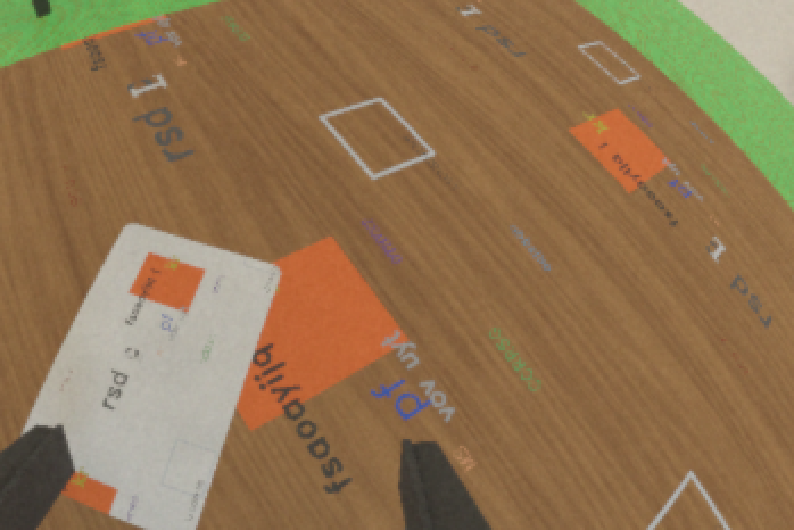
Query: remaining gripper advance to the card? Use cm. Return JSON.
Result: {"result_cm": 3}
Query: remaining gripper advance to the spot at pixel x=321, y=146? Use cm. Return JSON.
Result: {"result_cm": 10}
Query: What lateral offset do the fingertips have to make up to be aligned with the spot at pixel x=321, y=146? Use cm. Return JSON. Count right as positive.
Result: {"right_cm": 2}
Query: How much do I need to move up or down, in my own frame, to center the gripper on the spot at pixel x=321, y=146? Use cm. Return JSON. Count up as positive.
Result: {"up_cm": 7}
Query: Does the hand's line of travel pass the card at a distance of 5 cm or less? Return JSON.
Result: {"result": true}
